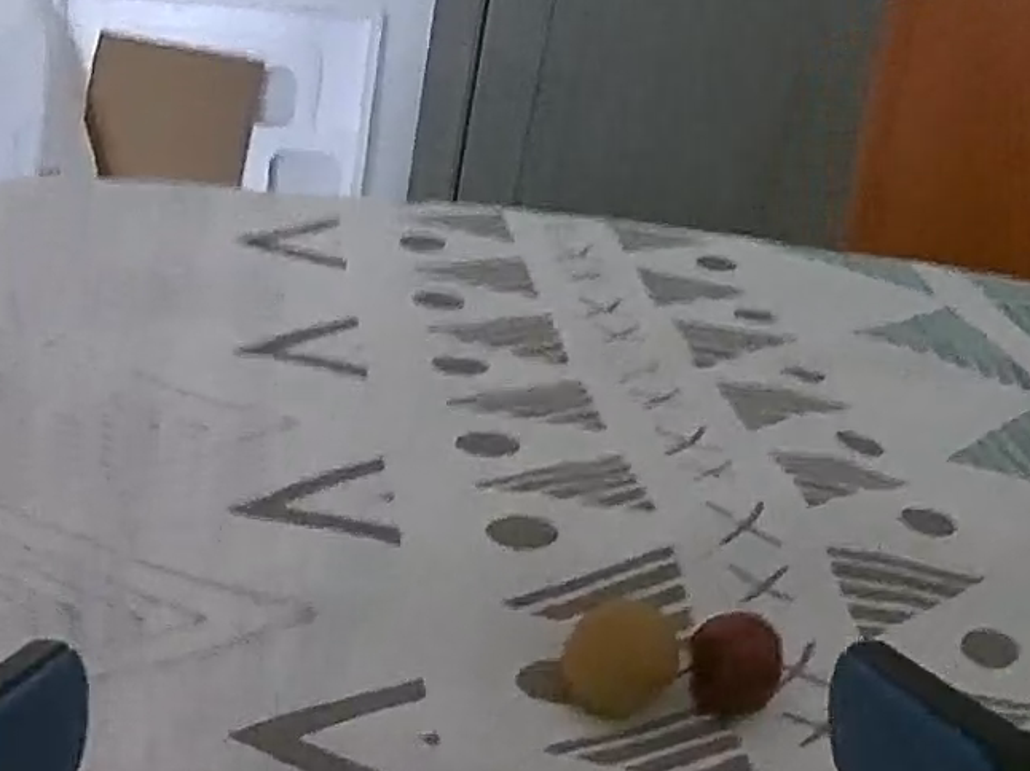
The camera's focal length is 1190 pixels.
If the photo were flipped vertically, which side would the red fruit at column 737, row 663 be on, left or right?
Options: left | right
right
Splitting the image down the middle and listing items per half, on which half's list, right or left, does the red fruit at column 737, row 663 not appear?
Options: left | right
left
